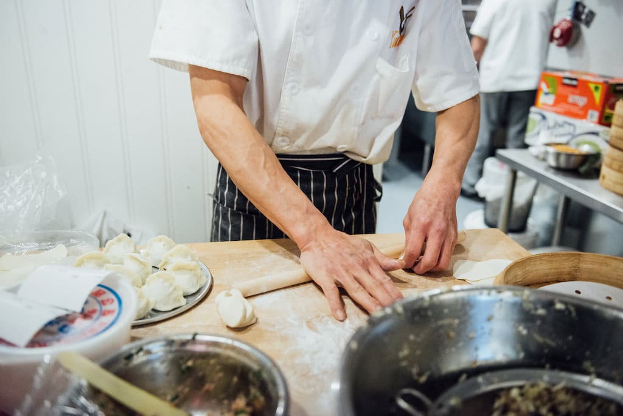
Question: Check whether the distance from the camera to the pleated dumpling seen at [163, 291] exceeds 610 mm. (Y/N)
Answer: Y

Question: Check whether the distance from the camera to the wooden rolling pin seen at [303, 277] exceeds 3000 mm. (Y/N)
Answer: N

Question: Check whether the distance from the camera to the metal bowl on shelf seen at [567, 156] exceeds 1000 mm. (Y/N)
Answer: Y

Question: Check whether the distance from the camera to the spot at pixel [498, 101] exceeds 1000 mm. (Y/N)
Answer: Y

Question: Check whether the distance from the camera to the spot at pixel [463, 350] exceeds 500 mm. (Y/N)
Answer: Y

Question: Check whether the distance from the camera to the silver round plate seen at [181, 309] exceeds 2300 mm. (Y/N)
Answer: N

